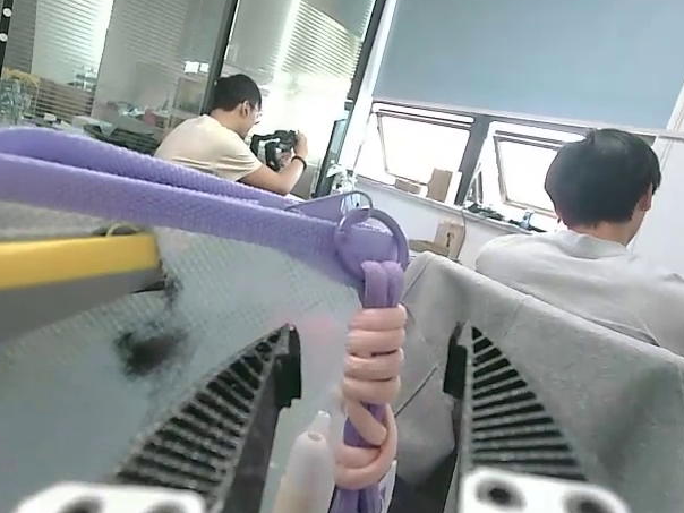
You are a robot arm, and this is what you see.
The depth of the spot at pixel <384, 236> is 0.5 ft.
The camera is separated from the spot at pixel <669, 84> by 8.3 ft.
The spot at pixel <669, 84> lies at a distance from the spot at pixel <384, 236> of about 9.7 ft.
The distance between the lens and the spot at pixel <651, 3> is 8.7 ft.
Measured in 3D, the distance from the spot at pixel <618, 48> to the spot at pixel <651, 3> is 0.8 ft.
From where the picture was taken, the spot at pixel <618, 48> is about 9.0 ft away.
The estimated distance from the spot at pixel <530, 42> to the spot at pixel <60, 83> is 9.5 ft.
